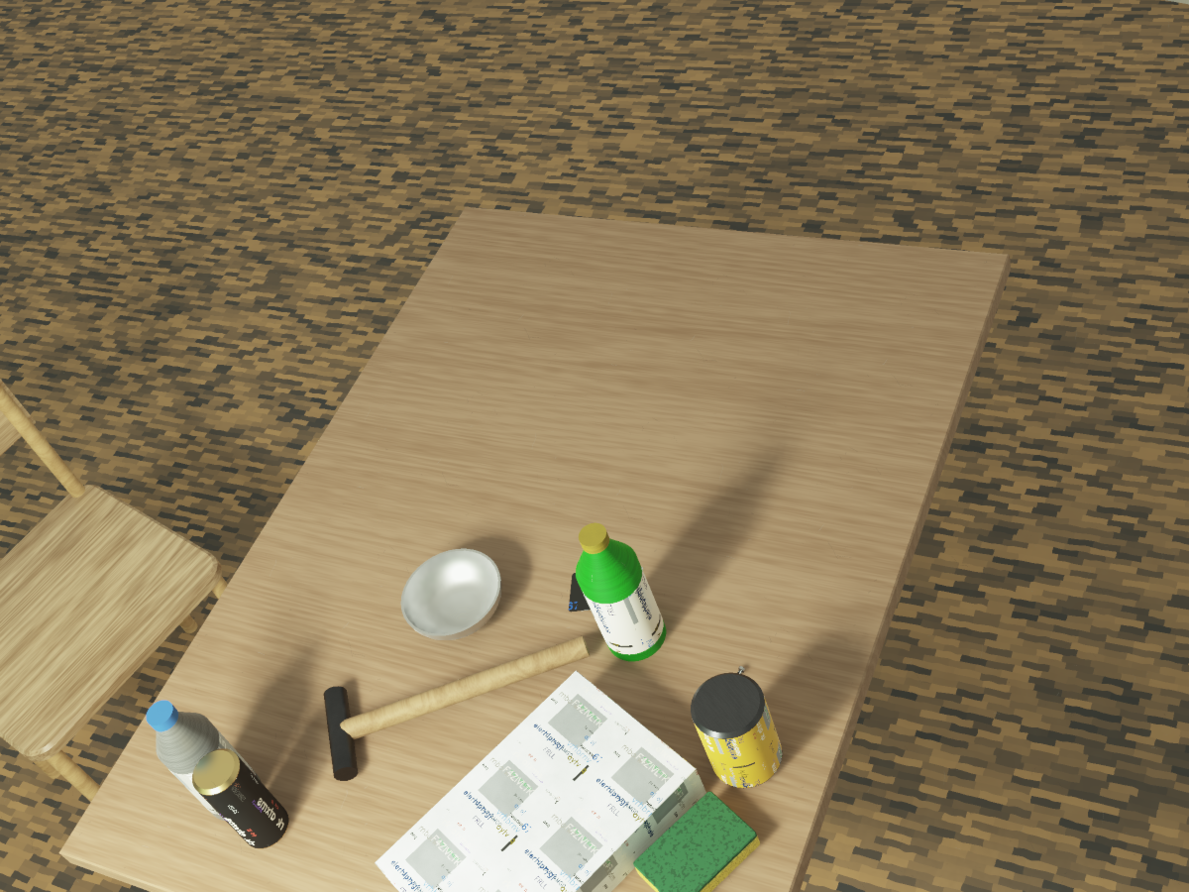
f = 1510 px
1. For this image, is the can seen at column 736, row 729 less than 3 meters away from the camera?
yes
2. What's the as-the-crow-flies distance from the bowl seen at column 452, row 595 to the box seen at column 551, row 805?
It comes to 0.35 meters.
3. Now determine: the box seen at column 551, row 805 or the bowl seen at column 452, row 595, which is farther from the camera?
It's the bowl.
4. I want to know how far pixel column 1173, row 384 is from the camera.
Its depth is about 2.87 meters.
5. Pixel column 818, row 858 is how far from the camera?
2.45 meters from the camera.
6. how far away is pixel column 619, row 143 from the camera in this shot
About 3.79 meters.
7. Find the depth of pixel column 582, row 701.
It's 1.59 meters away.
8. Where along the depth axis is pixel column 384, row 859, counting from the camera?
Pixel column 384, row 859 sits about 1.53 meters away.
